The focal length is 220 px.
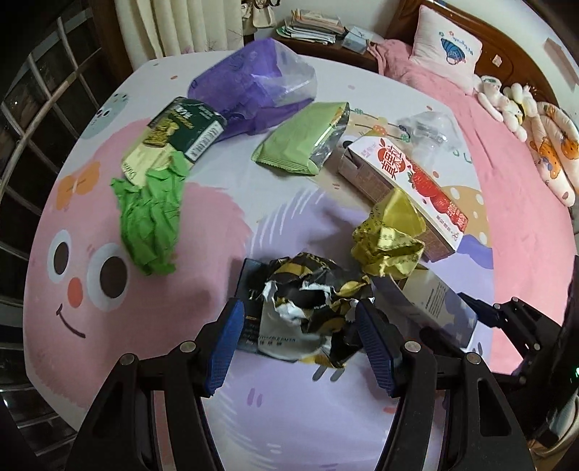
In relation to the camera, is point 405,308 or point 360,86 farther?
point 360,86

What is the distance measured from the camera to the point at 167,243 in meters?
0.156

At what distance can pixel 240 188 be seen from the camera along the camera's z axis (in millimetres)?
201

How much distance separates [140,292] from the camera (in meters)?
0.162

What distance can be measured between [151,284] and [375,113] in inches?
13.25

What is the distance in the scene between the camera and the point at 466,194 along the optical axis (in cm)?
24.1

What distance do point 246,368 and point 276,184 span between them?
0.541 ft

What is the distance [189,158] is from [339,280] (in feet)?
0.541

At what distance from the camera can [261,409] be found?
0.147 m

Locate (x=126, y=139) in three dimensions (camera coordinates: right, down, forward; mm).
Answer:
(-231, -145, 206)

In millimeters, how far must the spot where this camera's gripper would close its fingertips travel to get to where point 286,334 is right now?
24

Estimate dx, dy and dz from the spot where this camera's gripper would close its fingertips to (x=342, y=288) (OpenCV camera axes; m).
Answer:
(0.027, -0.010, 0.000)

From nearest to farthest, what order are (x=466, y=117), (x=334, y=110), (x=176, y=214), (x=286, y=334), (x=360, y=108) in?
(x=286, y=334)
(x=176, y=214)
(x=334, y=110)
(x=360, y=108)
(x=466, y=117)

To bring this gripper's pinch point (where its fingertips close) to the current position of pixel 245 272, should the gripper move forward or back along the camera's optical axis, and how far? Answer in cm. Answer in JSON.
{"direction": "forward", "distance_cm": 2.9}

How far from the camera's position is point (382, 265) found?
13.8 centimetres

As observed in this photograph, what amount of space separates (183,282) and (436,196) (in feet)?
0.787

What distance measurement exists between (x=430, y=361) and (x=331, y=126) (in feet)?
0.659

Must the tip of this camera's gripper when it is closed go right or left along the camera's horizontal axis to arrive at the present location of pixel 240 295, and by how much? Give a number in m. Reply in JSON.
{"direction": "left", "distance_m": 0.042}

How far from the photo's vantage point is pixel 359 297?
0.428 feet

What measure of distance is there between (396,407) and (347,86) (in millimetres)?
417

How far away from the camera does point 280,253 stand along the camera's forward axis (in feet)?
0.615

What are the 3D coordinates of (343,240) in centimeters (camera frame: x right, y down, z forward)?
(4.1, -0.6, 19.7)

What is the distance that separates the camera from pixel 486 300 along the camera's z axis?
0.198 m

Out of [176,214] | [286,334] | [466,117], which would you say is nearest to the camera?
[286,334]

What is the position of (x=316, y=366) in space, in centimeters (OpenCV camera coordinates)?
(1.5, 9.6, 16.3)

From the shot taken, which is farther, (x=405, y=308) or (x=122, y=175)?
(x=122, y=175)

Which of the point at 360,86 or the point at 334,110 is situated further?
the point at 360,86
